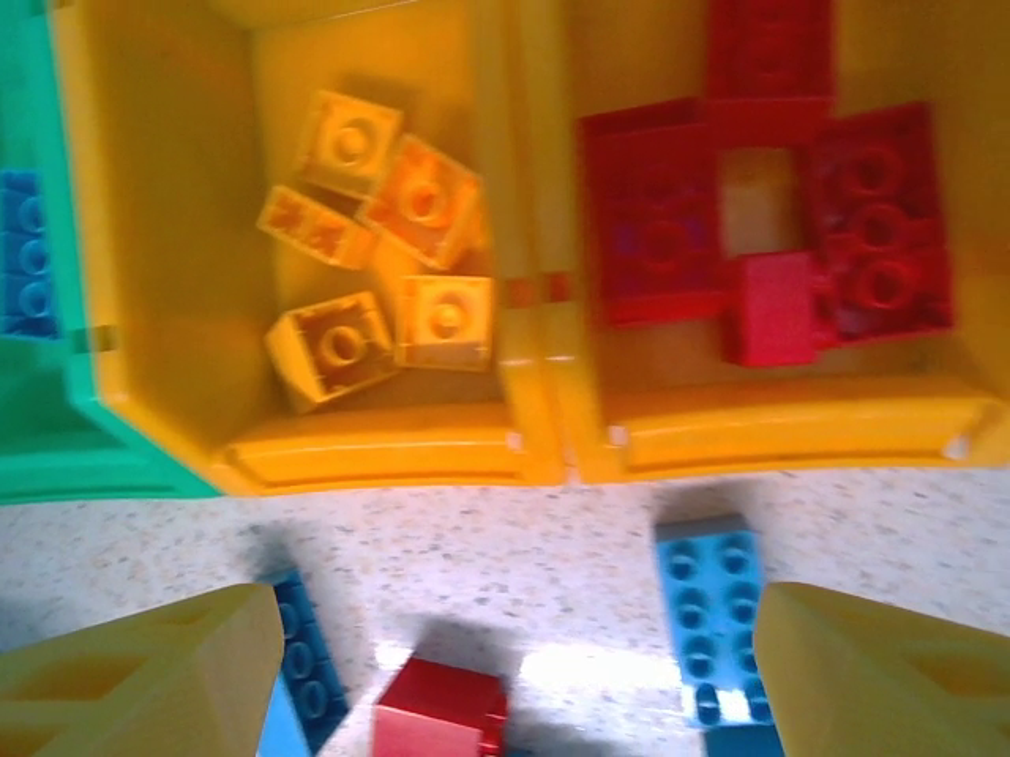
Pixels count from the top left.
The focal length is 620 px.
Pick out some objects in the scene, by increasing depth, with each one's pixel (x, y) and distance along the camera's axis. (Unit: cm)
red toy brick: [770, 68]; 16.3 cm
red toy brick: [652, 178]; 16.6 cm
red toy brick: [775, 314]; 17.0 cm
red toy brick: [871, 185]; 17.3 cm
yellow storage bin: [658, 401]; 17.8 cm
yellow storage bin: [183, 115]; 19.3 cm
blue toy brick: [710, 570]; 19.5 cm
orange toy brick: [426, 201]; 20.2 cm
orange toy brick: [330, 350]; 20.9 cm
orange toy brick: [289, 216]; 21.1 cm
red toy brick: [430, 708]; 21.2 cm
orange toy brick: [444, 322]; 21.4 cm
orange toy brick: [346, 144]; 21.6 cm
green storage bin: [59, 440]; 22.4 cm
blue toy brick: [26, 290]; 23.3 cm
blue toy brick: [310, 675]; 23.5 cm

